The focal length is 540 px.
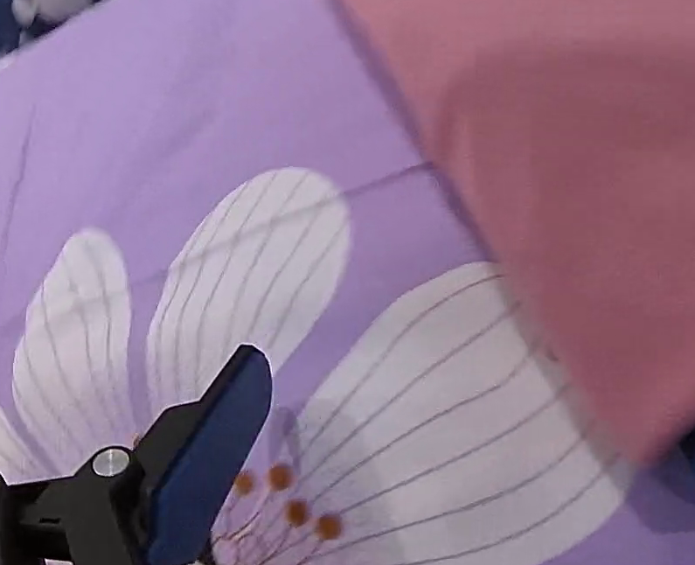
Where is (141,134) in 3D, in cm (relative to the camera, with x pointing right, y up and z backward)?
(-9.3, 6.0, -21.9)

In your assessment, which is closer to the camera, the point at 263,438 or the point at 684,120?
the point at 684,120

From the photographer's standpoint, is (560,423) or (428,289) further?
(428,289)

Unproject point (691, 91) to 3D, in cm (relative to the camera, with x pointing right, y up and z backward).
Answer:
(8.3, 4.6, -10.6)

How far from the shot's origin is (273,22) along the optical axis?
0.753 feet

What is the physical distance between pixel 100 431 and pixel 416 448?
0.094 m

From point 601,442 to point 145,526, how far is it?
94 mm

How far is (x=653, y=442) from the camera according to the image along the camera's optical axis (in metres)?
0.092

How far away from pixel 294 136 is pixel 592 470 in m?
0.144

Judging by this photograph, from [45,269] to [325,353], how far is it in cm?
12.8

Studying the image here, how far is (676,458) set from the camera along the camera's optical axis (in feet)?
0.330

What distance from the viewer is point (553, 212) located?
11.9 cm

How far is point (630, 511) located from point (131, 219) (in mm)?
183

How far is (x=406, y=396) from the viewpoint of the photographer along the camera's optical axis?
0.128m

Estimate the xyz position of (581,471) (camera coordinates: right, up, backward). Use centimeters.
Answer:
(4.9, -4.4, -10.6)

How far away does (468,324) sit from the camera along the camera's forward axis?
0.134 meters

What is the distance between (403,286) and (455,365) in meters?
0.027

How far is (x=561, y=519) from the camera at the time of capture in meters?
0.102

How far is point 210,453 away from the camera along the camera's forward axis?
94 mm

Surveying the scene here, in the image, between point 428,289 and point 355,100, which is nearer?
point 428,289

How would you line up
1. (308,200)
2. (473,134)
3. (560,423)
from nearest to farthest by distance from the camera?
(560,423) → (473,134) → (308,200)

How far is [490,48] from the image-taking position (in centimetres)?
13.5

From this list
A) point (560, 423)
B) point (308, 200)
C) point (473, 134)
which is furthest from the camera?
point (308, 200)
